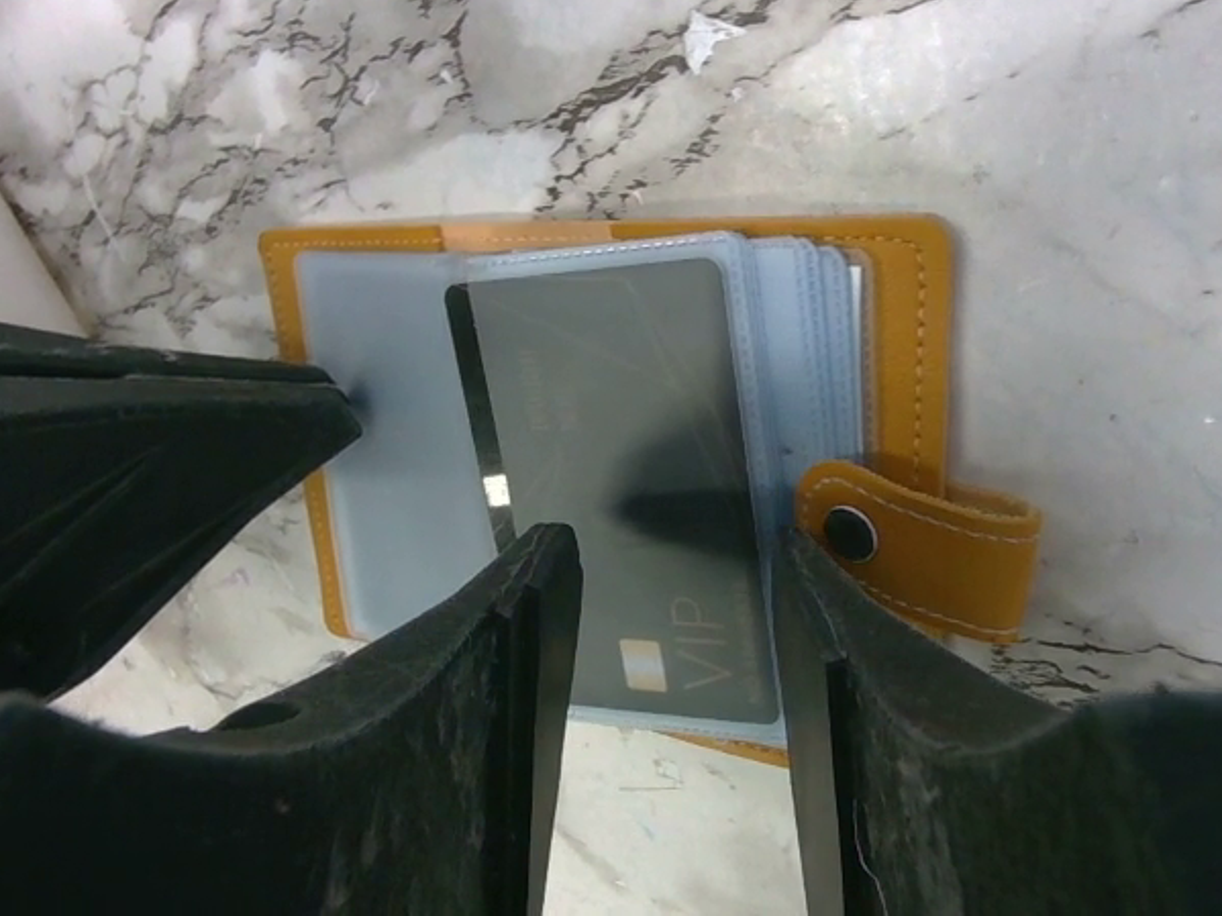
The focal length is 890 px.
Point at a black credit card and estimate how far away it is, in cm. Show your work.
Position in the image: (592, 349)
Edge pixels: (582, 272), (639, 711)
Size in pixels = sqrt((639 - 582)^2 + (711 - 272)^2) = 443 px
Actual size: about 8.6 cm
Distance = focal length * actual size / size in pixels = 890 * 8.6 / 443 = 17.3 cm
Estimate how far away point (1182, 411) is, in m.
0.123
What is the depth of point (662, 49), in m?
0.145
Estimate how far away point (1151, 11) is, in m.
0.111
